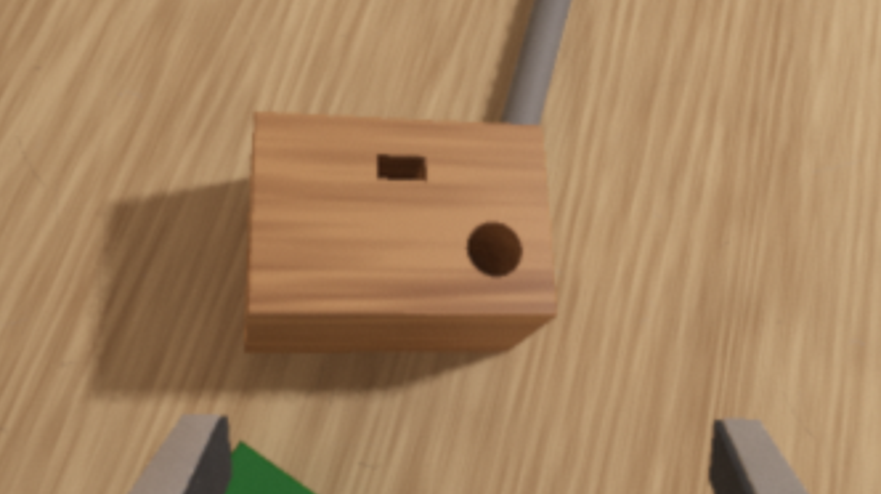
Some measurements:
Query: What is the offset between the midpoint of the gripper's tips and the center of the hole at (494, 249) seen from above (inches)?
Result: 2 in
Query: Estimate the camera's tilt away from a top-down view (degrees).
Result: 20°
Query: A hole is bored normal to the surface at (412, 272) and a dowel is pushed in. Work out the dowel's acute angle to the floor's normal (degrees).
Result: 0°
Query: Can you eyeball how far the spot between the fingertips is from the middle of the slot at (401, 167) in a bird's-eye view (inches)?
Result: 3 in
